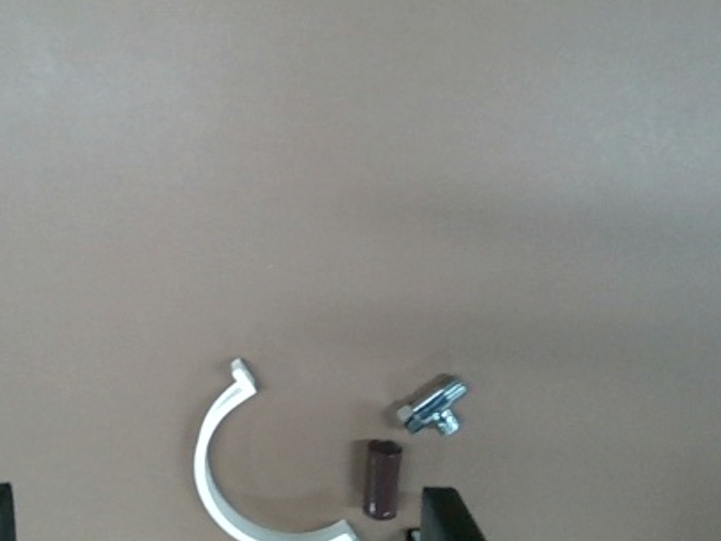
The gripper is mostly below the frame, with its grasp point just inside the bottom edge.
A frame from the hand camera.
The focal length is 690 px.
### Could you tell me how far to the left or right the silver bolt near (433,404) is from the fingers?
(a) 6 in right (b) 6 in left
(a) 6 in right

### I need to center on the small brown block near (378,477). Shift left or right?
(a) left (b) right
(b) right

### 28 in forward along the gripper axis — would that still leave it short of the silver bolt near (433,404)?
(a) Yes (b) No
(b) No

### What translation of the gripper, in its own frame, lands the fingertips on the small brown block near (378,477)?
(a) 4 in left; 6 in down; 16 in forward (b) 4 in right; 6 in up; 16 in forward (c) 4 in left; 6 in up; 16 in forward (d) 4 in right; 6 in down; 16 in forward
(d) 4 in right; 6 in down; 16 in forward

